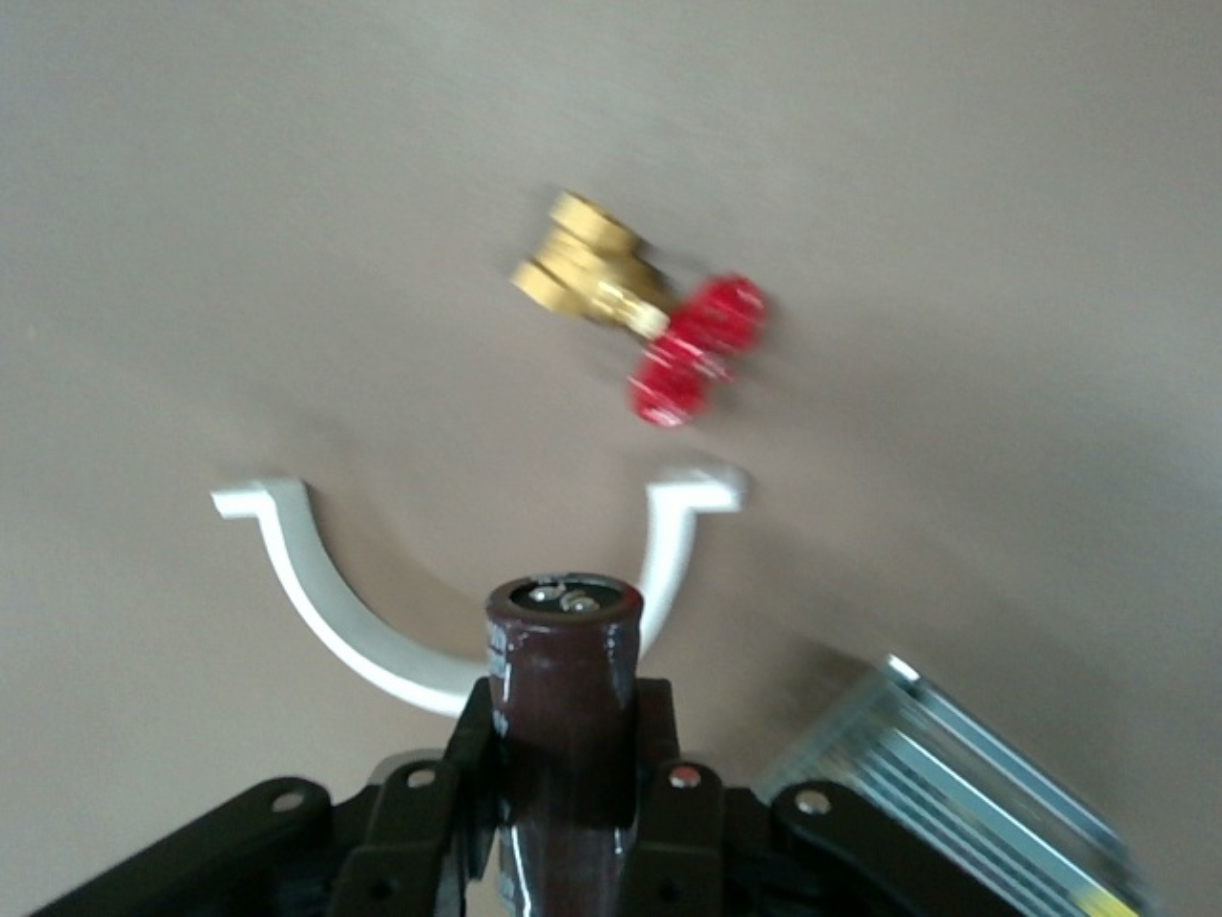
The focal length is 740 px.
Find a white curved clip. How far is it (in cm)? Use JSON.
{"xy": [422, 677], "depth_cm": 29.1}
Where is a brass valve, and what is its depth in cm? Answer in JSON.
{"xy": [587, 272], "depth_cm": 22.9}
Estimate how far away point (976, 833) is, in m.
0.239
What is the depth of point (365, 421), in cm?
28.5
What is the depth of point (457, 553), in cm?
29.2
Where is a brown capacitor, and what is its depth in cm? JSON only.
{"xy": [562, 631], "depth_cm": 12.7}
